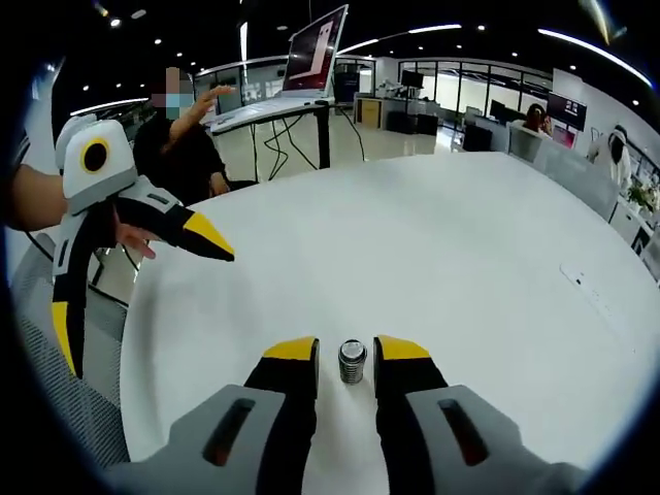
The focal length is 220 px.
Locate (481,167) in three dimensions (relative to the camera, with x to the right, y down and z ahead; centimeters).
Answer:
(42.6, -22.8, 52.2)

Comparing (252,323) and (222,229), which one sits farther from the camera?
(222,229)

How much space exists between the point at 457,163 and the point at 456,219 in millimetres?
335

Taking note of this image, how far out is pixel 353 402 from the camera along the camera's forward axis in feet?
0.415

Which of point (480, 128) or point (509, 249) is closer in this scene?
point (509, 249)

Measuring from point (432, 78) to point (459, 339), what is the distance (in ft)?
20.129

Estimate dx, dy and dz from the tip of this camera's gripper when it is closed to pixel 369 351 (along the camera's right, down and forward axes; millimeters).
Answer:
(21, 25, 35)

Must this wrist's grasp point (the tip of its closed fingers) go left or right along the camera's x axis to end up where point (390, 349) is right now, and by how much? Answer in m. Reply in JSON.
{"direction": "right", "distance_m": 0.020}

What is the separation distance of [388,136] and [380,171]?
4.093m

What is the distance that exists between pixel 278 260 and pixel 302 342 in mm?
160

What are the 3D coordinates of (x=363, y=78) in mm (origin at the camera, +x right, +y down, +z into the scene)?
(646, -4217, 4399)

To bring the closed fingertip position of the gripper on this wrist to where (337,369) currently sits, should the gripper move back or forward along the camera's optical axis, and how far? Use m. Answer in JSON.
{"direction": "forward", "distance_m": 0.023}

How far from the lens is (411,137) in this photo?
396.2 cm

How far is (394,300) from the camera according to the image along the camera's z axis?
19.8 centimetres

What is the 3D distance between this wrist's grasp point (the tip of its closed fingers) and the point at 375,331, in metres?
0.057

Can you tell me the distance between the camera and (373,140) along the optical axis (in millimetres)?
3605

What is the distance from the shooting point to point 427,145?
3464 millimetres

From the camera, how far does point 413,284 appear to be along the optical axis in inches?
8.35

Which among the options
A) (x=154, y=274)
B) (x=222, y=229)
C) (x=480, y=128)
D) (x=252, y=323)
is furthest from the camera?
(x=480, y=128)

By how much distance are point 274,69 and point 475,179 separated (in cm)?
551.9

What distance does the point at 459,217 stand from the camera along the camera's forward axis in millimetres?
308

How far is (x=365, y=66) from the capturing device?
13.930 ft

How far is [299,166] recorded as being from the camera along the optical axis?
2438 mm

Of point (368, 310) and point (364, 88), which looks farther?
point (364, 88)

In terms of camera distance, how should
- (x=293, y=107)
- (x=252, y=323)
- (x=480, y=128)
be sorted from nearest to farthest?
(x=252, y=323)
(x=293, y=107)
(x=480, y=128)

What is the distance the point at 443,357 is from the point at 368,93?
5.650m

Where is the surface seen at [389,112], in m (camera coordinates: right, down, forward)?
(1.115, -2.861, 4.073)
